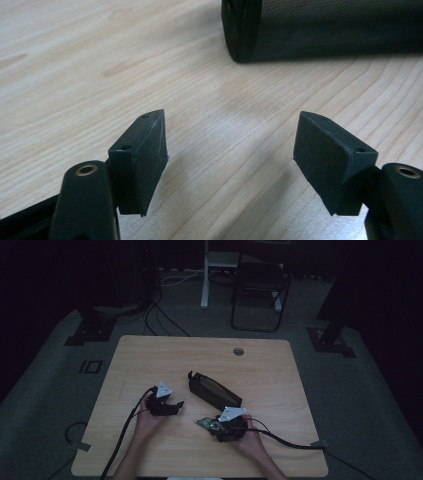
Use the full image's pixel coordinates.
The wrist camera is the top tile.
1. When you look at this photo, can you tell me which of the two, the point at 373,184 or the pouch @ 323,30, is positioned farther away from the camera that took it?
The pouch @ 323,30
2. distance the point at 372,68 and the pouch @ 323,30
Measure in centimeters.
4.8 centimeters
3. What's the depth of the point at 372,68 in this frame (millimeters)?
145 millimeters
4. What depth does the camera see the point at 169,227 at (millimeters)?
96 millimeters
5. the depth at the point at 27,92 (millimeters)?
136 millimeters
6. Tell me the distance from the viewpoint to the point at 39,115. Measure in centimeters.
12.7 centimeters
